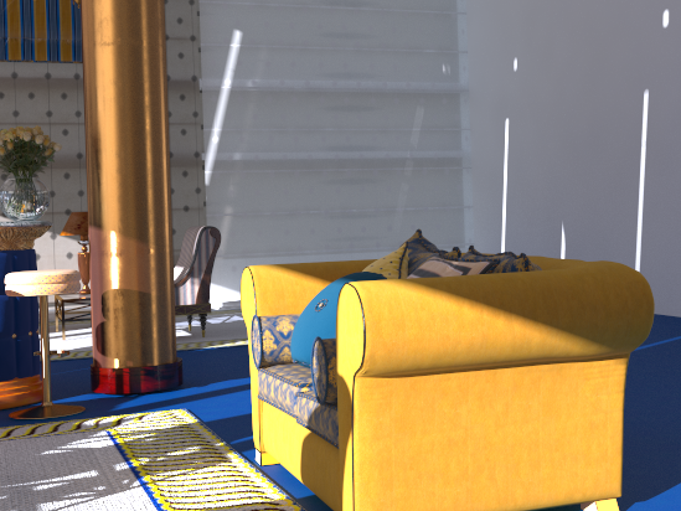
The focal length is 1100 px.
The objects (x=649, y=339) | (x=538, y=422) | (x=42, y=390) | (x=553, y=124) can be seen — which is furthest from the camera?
(x=553, y=124)

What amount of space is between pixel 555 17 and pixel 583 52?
2.45 ft

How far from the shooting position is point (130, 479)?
4.53 m

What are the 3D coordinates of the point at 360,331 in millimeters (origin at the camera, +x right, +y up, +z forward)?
(59, -220, 3193)

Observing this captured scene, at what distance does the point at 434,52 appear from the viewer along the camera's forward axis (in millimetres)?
13960

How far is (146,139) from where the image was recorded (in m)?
6.77

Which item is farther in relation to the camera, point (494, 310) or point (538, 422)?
point (538, 422)

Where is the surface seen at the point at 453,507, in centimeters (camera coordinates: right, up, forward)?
(35, -79, 344)

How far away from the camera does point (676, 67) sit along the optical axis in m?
9.76

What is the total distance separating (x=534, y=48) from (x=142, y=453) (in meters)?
8.59

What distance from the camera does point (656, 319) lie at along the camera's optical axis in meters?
9.80

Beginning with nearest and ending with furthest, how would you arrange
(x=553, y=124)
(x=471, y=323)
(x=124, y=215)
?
(x=471, y=323)
(x=124, y=215)
(x=553, y=124)

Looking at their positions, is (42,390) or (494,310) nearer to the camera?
(494,310)

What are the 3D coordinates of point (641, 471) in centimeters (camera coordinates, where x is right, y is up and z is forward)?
(117, -84, 420)

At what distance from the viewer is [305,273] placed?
475cm

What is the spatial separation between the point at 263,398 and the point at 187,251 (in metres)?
5.64

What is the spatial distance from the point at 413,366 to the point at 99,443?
2497mm

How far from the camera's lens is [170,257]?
22.8 ft

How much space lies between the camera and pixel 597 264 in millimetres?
3550

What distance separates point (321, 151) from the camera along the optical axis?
1353cm

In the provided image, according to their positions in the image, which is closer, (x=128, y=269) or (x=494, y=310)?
(x=494, y=310)

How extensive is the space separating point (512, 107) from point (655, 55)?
3.02 metres

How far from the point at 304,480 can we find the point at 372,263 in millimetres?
912
